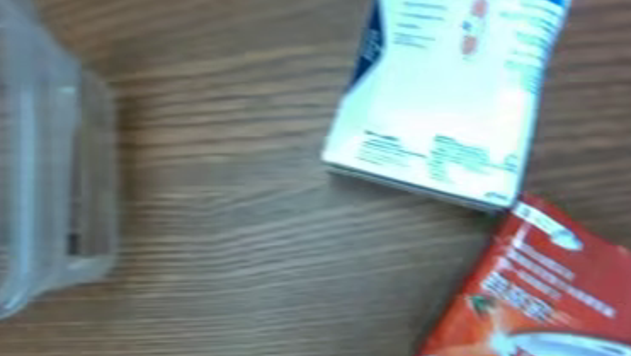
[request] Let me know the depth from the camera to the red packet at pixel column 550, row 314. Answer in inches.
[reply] 9.4 in.
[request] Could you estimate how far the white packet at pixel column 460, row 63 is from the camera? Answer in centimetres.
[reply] The white packet at pixel column 460, row 63 sits about 24.6 cm away.
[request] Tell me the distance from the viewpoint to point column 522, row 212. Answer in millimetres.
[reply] The depth is 243 mm.
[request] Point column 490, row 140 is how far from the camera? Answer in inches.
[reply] The camera is 9.4 in from point column 490, row 140.
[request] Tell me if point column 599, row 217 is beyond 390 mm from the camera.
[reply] no
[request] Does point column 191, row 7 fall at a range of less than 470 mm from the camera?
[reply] yes
